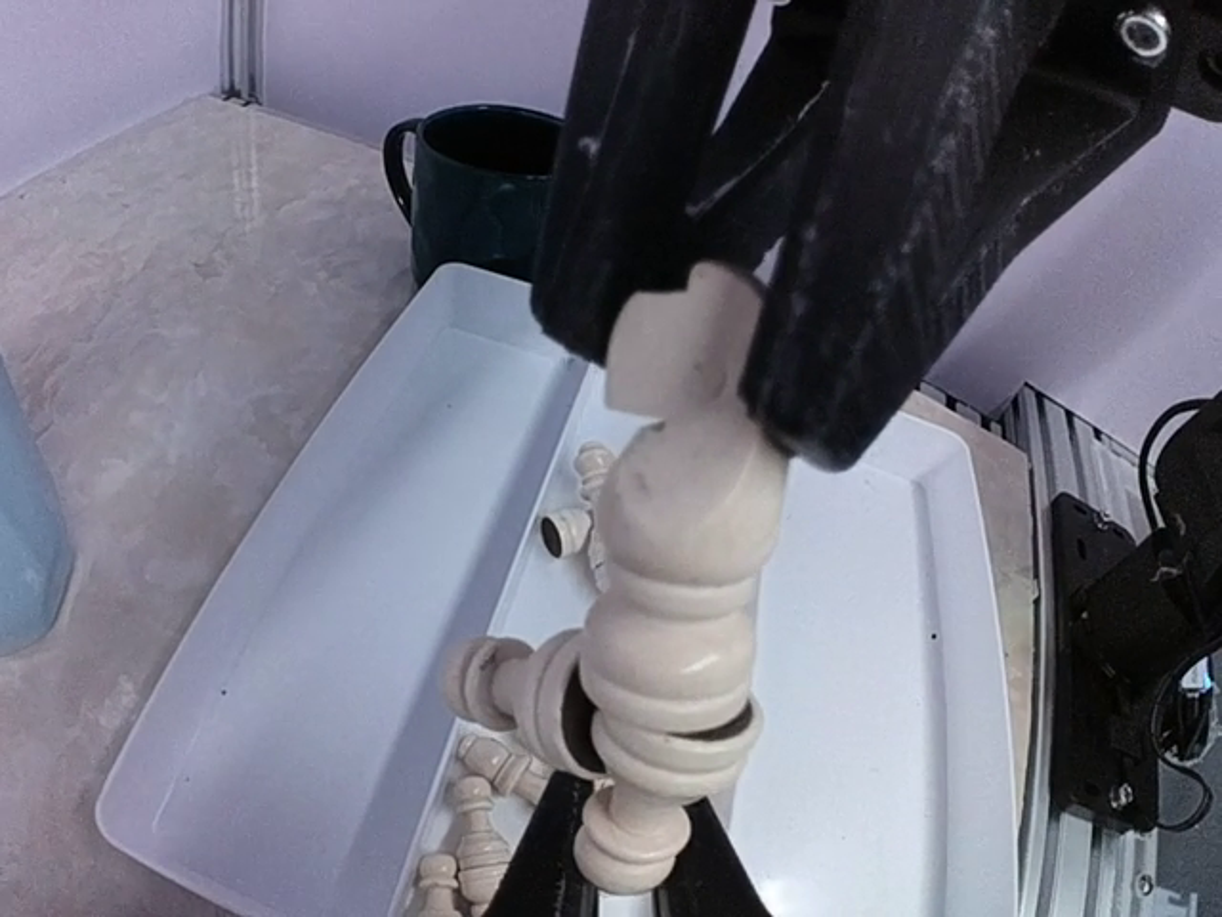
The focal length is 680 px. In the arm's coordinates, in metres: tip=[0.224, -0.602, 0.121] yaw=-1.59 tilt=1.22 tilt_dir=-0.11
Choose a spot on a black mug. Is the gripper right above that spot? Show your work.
Black mug: at (472, 205)
Going straight down, the gripper lands at: (621, 793)
Error right in the picture ≈ -0.053 m
Error up in the picture ≈ 0.245 m
Picture right, in the arm's axes = (cos(yaw), sin(yaw)) = (cos(-1.59), sin(-1.59)) = (-0.019, -1.000)
Picture up, in the arm's axes = (-sin(yaw), cos(yaw)) = (1.000, -0.019)
Move = error right · picture right + error up · picture up = -0.053 · (-0.019, -1.000) + 0.245 · (1.000, -0.019) = (0.246, 0.048) m
Goal = tip + move = (0.224, -0.602) + (0.246, 0.048) = (0.470, -0.554) m
Length of the move = √(0.246² + 0.048²) = 0.251 m
Lined up (within 0.02 m)? 0.251 ≥ 0.02, so no
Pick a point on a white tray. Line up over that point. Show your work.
White tray: at (277, 782)
Going straight down, the gripper lands at: (621, 793)
Error right in the picture ≈ -0.079 m
Error up in the picture ≈ 0.019 m
Picture right, in the arm's axes = (cos(yaw), sin(yaw)) = (cos(-1.59), sin(-1.59)) = (-0.019, -1.000)
Picture up, in the arm's axes = (-sin(yaw), cos(yaw)) = (1.000, -0.019)
Move = error right · picture right + error up · picture up = -0.079 · (-0.019, -1.000) + 0.019 · (1.000, -0.019) = (0.021, 0.079) m
Goal = tip + move = (0.224, -0.602) + (0.021, 0.079) = (0.245, -0.523) m
Length of the move = √(0.021² + 0.079²) = 0.082 m
Lined up before the move (within 0.02 m)? 0.082 ≥ 0.02, so no
